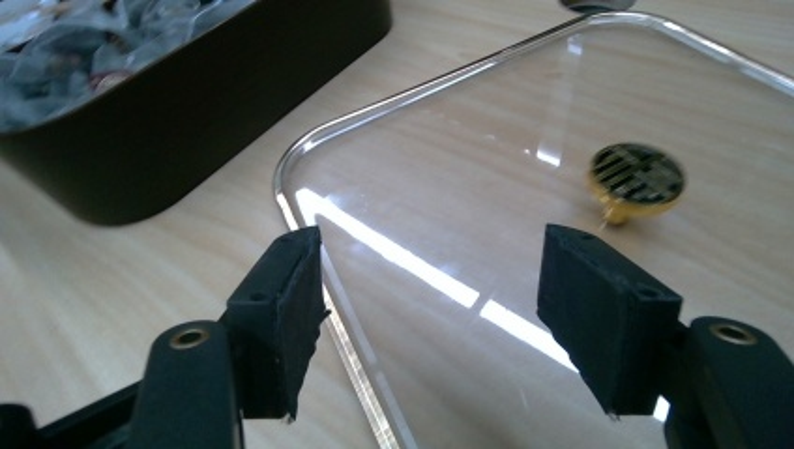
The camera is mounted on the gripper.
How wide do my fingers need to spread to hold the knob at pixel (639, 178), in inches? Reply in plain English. It measures about 1.3 inches.
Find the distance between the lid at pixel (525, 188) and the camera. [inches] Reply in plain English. I'd estimate 7.4 inches.
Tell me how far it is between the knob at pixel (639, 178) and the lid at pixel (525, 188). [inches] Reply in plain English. I'd say 2.0 inches.
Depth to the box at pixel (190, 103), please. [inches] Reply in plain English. About 7.7 inches.
